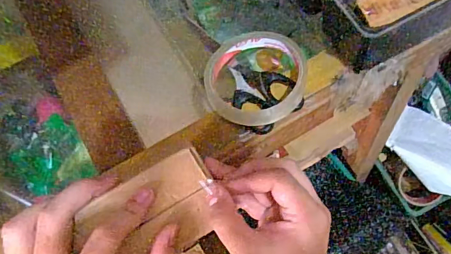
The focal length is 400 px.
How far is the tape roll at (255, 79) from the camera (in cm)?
35.2
